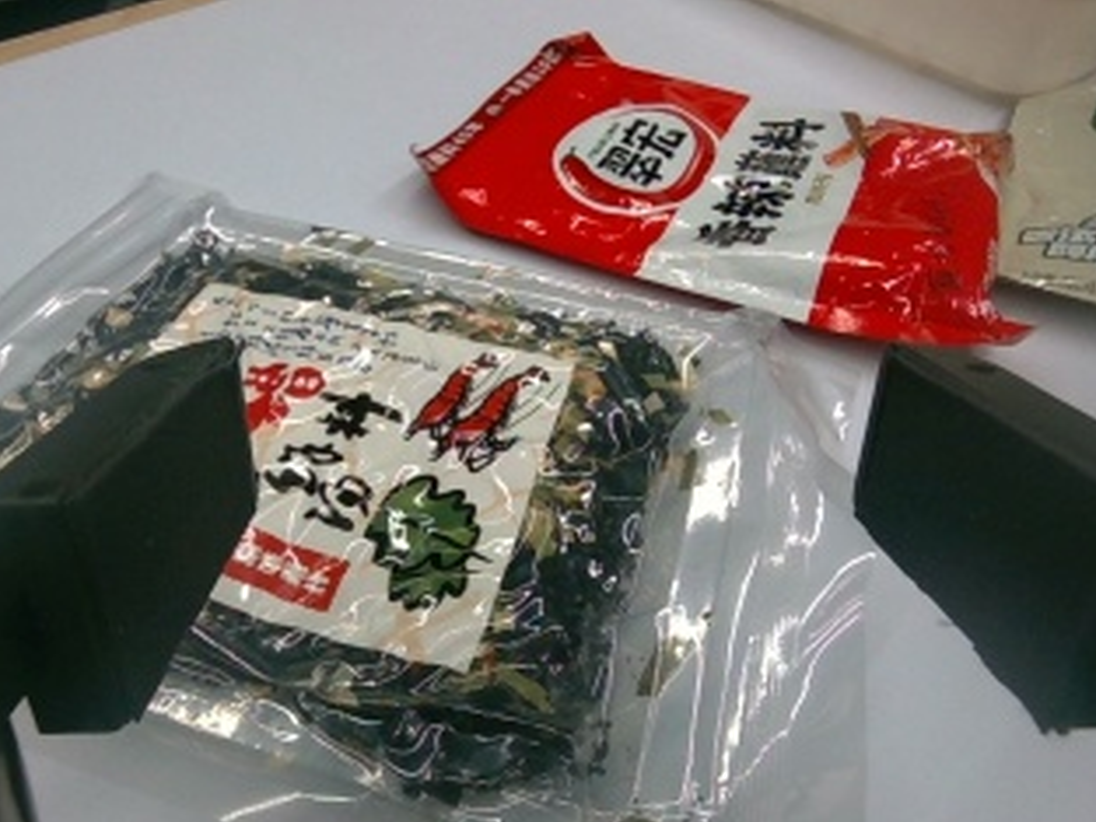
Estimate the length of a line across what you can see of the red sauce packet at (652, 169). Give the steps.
Real span ≈ 20.4 cm
Edge pixels: (464, 125), (996, 251)
Span in the image = sqrt((996 - 464)^2 + (251 - 125)^2) = 547 px
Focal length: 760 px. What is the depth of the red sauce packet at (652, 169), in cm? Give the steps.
Depth = focal length * real span / span in the image = 760 * 20.4 / 547 = 28.3 cm
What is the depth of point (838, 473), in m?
0.21
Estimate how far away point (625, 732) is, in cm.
15.7
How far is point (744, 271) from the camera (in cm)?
25.6
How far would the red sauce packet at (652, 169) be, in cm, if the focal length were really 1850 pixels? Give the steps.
Depth = focal length * real span / span in the image = 1850 * 20.4 / 547 = 69.0 cm
